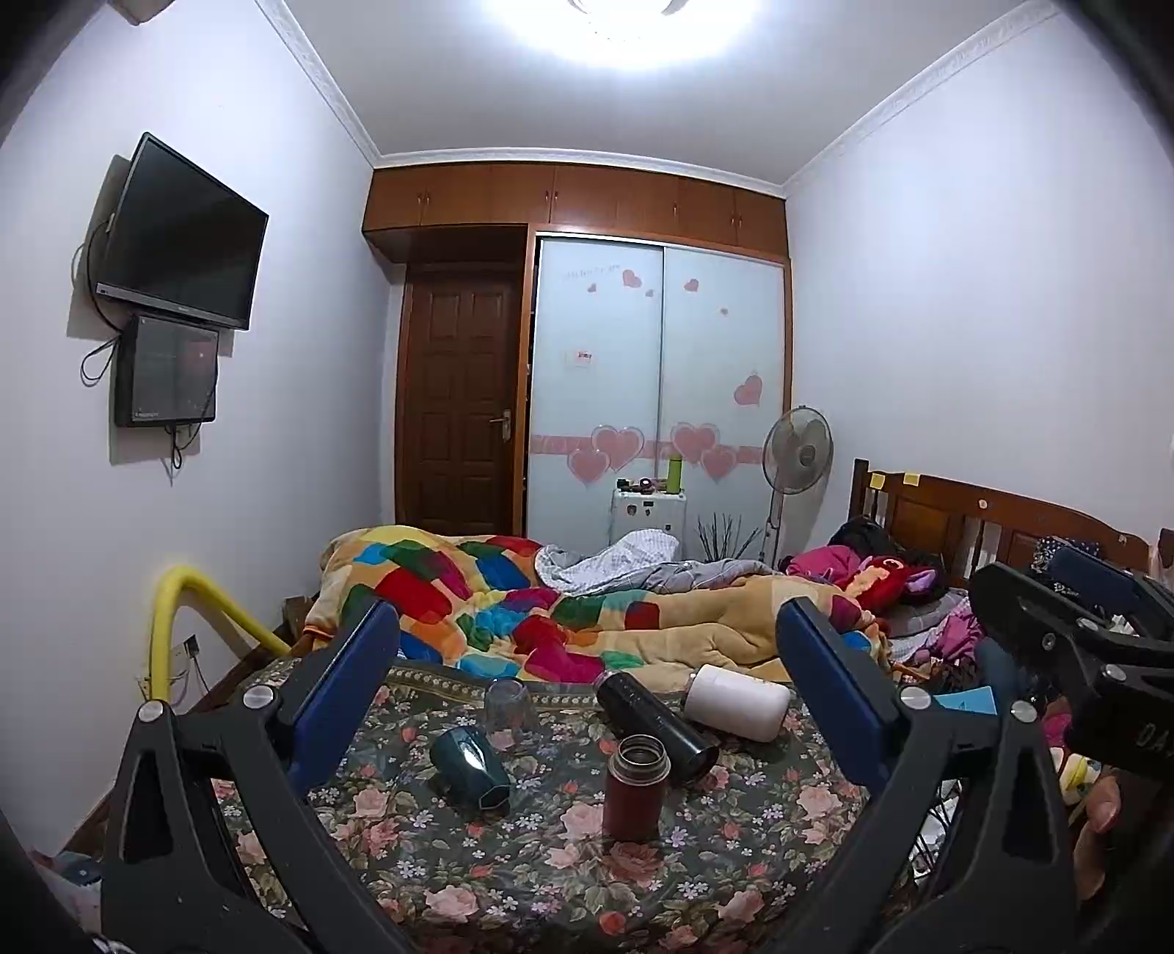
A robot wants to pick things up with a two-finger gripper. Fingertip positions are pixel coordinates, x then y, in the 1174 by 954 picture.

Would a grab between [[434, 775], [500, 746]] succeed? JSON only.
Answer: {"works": true}

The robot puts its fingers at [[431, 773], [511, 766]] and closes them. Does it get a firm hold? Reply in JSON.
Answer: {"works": true}

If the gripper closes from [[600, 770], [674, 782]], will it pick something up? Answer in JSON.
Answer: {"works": true}

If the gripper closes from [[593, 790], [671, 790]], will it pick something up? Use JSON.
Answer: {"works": false, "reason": "slips"}

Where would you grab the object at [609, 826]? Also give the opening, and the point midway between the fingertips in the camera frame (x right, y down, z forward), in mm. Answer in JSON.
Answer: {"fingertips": [[597, 769], [678, 778]], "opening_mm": 77, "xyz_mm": [47, 282, 353]}

